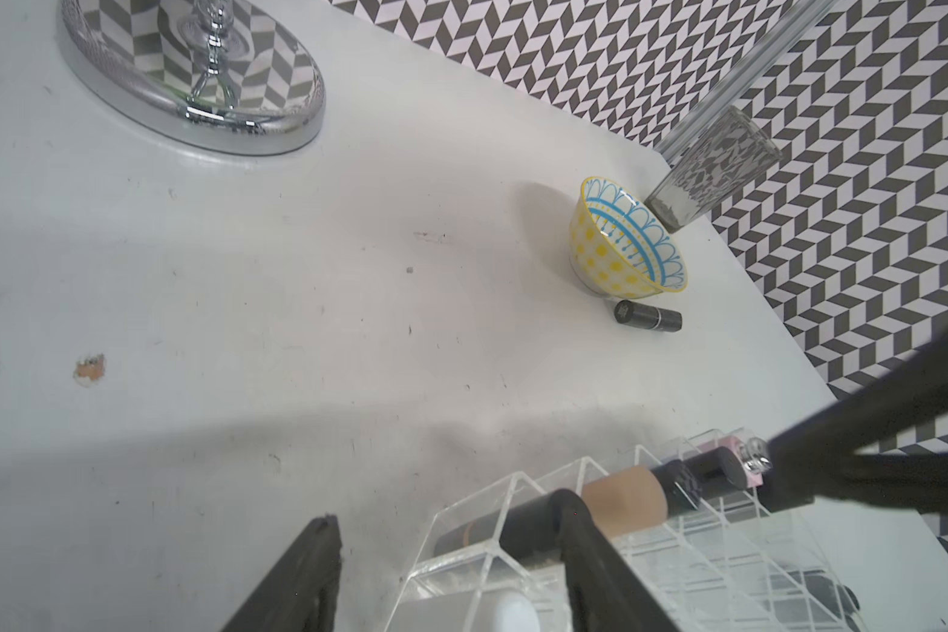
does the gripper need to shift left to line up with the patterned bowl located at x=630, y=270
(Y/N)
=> N
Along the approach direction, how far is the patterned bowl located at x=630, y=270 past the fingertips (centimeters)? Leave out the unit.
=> 23.2
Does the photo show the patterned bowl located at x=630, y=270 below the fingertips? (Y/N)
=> N
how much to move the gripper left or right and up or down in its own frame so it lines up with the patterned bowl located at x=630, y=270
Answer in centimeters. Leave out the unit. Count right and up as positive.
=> (15.4, -3.9)
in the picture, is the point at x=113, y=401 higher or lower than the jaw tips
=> higher
